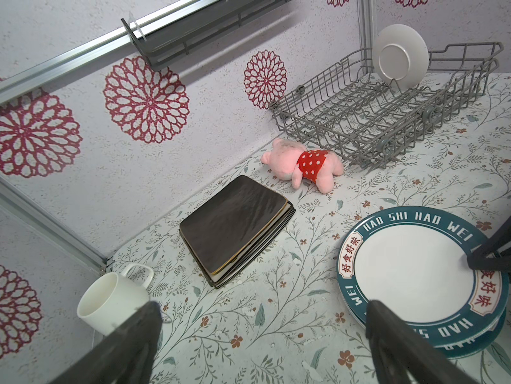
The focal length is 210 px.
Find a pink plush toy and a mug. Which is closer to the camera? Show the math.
Pink plush toy: at (293, 163), depth ≈ 52.0 cm
Mug: at (112, 299), depth ≈ 38.5 cm
Comparison: 38.5 < 52.0
Answer: mug
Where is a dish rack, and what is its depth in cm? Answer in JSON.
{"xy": [366, 119], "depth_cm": 64.5}
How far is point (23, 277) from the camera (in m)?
0.45
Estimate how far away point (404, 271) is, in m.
0.31
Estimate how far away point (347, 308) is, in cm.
31.5
